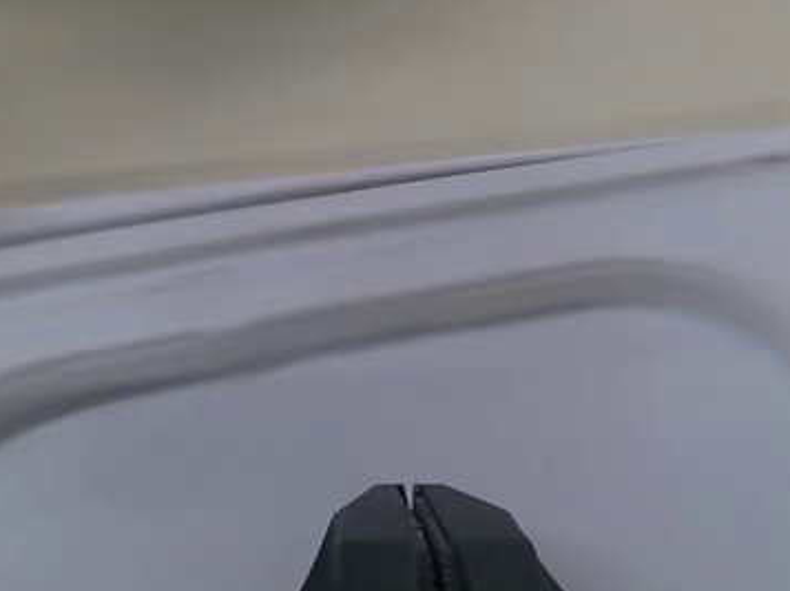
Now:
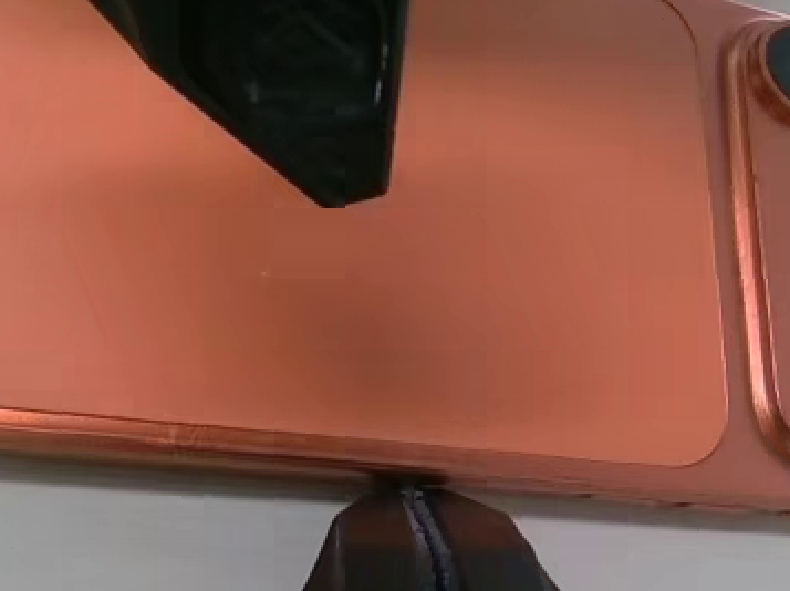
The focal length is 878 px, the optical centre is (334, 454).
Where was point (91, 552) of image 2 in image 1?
out of view
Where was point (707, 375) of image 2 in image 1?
out of view
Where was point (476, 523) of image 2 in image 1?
on the gripper
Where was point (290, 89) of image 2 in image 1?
out of view
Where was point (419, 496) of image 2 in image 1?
on the gripper
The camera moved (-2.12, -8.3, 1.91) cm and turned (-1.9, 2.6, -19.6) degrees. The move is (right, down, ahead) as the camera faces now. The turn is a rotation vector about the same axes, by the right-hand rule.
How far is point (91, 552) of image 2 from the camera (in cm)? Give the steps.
Match in image 1: out of view, so can't triangulate
Depth by eye: about 9.5 cm
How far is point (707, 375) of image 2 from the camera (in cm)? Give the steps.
Match in image 1: out of view, so can't triangulate
Depth by eye: about 10.3 cm
